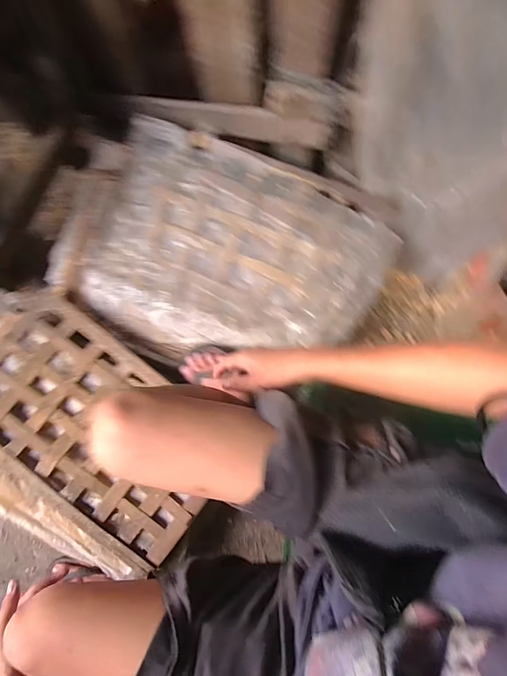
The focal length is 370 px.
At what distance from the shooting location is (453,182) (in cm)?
67.1

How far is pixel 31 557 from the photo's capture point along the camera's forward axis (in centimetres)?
71.9

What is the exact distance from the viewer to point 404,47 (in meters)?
0.536

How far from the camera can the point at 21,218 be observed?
79.8 centimetres

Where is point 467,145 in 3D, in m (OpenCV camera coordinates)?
(0.308, -0.267, 0.609)

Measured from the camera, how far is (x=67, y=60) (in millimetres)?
779

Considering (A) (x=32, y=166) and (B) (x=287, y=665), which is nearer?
(B) (x=287, y=665)

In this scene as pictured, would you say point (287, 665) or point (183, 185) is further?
point (183, 185)

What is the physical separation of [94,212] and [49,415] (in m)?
0.409

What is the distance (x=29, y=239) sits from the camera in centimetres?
83.1

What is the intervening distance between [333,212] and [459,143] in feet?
0.689

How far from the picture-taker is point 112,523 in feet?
2.100

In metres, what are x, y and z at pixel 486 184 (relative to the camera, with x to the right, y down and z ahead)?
(0.362, -0.228, 0.649)

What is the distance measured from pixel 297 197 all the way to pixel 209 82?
0.256 metres

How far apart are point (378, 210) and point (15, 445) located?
84.1 centimetres

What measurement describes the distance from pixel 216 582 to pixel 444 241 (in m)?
0.735

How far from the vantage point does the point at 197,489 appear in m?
0.351

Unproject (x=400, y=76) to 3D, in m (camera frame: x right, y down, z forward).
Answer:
(0.193, -0.336, 0.569)

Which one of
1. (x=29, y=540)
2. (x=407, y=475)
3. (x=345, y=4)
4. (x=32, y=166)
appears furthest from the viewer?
(x=32, y=166)

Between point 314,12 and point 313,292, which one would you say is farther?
point 313,292

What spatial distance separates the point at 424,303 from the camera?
0.857m

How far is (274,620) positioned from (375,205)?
0.722m

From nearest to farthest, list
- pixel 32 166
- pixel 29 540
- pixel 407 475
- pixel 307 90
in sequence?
pixel 407 475 < pixel 307 90 < pixel 29 540 < pixel 32 166
